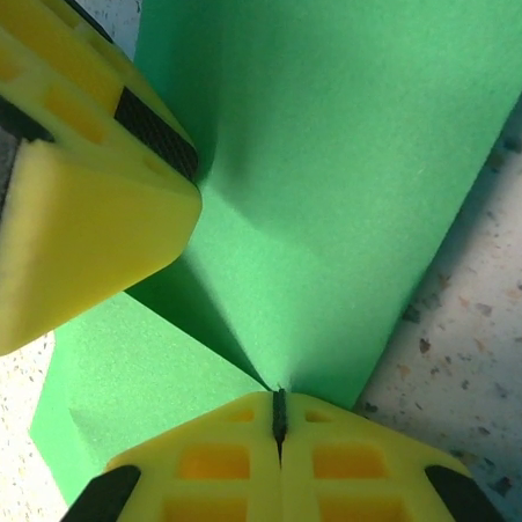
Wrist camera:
Determine if the green sheet at (344, 96) is positioned left of the end effector. Return JSON.

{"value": false}

Approach-axis distance from fingertips to the green sheet at (344, 96), please. Use inches. Return JSON.

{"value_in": 0.6}

In the gripper's frame of reference, is the green sheet at (344, 96) up or down from the jaws' axis, and how much? Use inches. Return JSON. Use signs: + is down.

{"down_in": -2.4}

